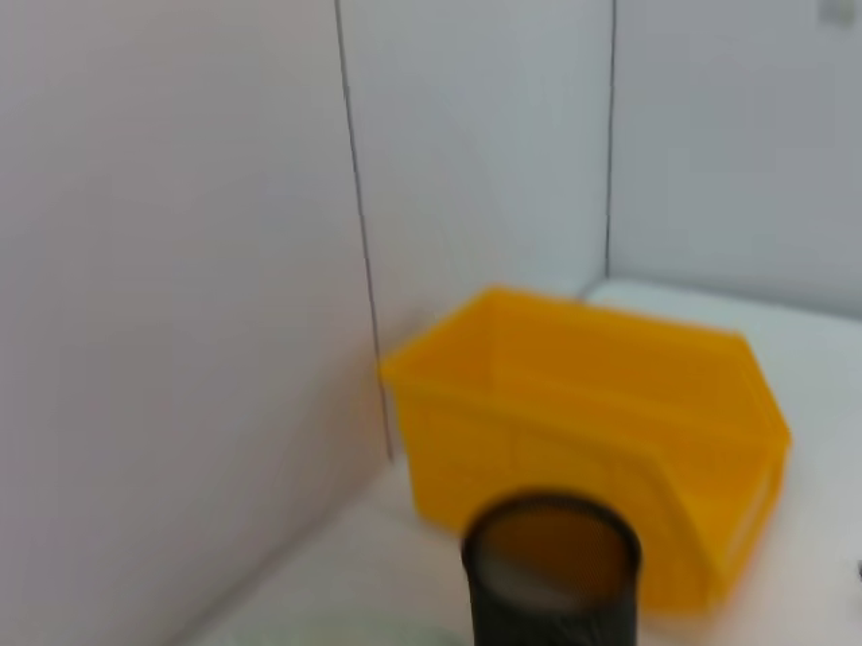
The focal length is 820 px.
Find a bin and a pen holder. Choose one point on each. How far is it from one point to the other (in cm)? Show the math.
Bin: pixel (594, 458), depth ≈ 44.0 cm
Pen holder: pixel (552, 567), depth ≈ 43.4 cm
Gap across the image ≈ 6.1 cm
Depth gap = 44.0 - 43.4 = 0.6 cm
Total distance = √(gap across the image² + depth gap²) = √(6.1² + 0.6²) = 6.1 cm
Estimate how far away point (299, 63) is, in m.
0.473
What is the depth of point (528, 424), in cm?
45.6
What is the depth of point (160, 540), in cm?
45.9
